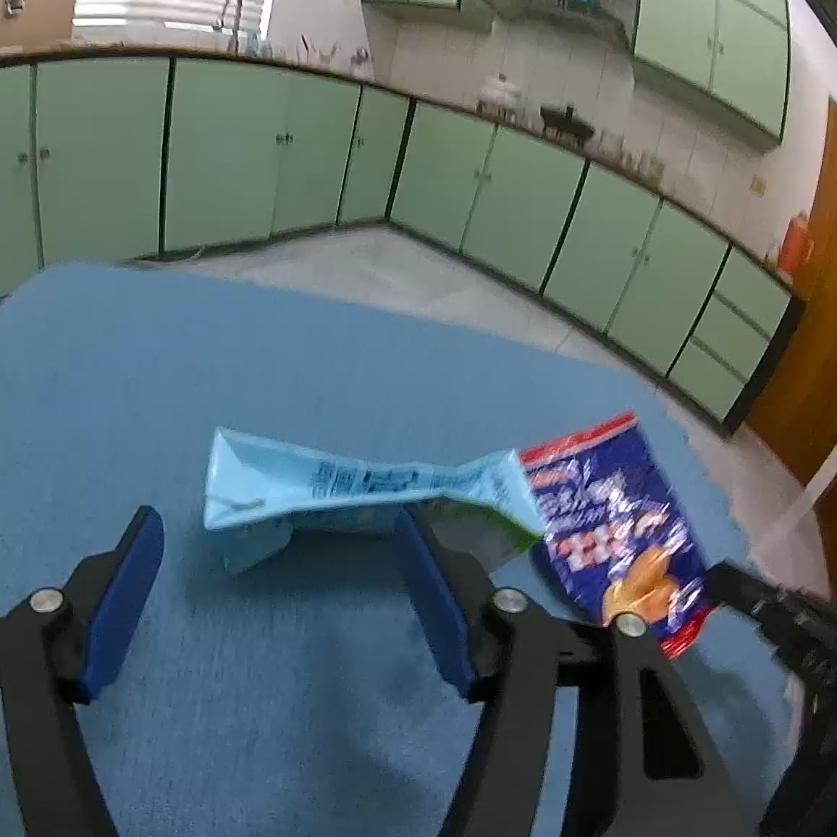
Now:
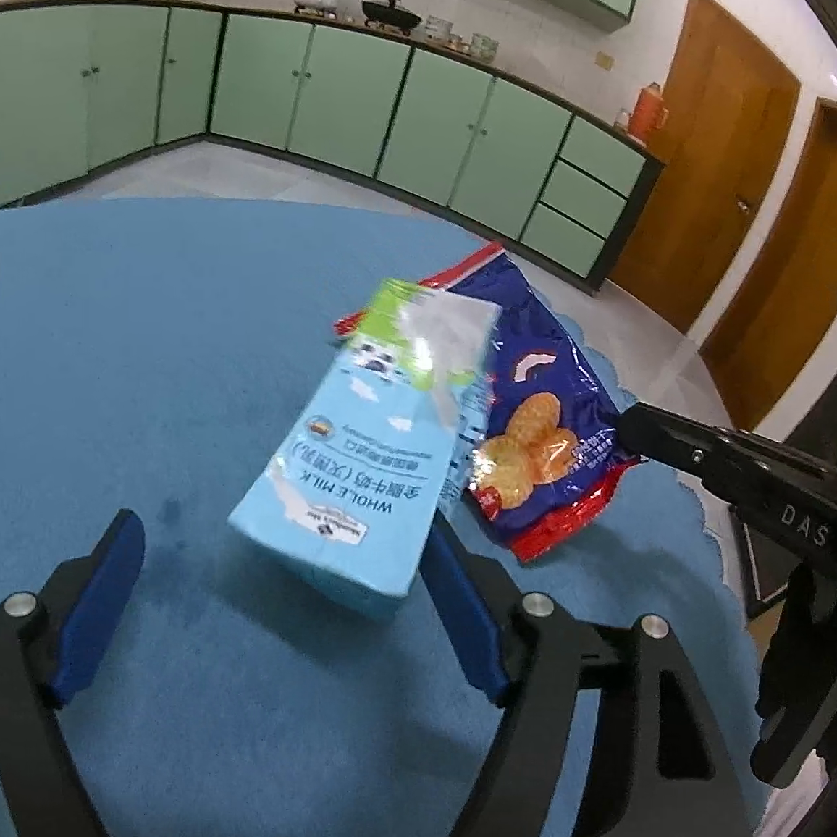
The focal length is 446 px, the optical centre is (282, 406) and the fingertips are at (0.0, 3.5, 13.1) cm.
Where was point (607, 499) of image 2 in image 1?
[692, 637]
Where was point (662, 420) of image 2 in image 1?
[738, 576]
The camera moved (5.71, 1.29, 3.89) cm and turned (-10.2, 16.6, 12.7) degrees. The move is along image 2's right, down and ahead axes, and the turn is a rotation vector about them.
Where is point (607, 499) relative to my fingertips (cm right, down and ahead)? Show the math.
In image 1: (692, 637)
Lens distortion: too large to triangulate
Depth by eye: about 13.9 cm
Right of the camera: about 12.8 cm
Down from the camera: about 3.7 cm
From the fingertips = (right, down, depth) - fingertips = (12.8, 3.7, 13.9) - (0.0, 3.5, 13.1) = (12.8, 0.2, 0.8) cm
Would closing now pinch that exact spot? no
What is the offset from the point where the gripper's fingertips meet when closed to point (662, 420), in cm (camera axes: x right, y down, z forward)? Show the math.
In image 1: (738, 576)
Lens distortion: too large to triangulate
Depth by eye: about 12.6 cm
Right of the camera: about 14.8 cm
Down from the camera: about 0.6 cm
From the fingertips = (right, down, depth) - fingertips = (14.8, 0.6, 12.6) - (0.0, 3.5, 13.1) = (14.8, -2.9, -0.5) cm
Would closing now pinch that exact spot? no
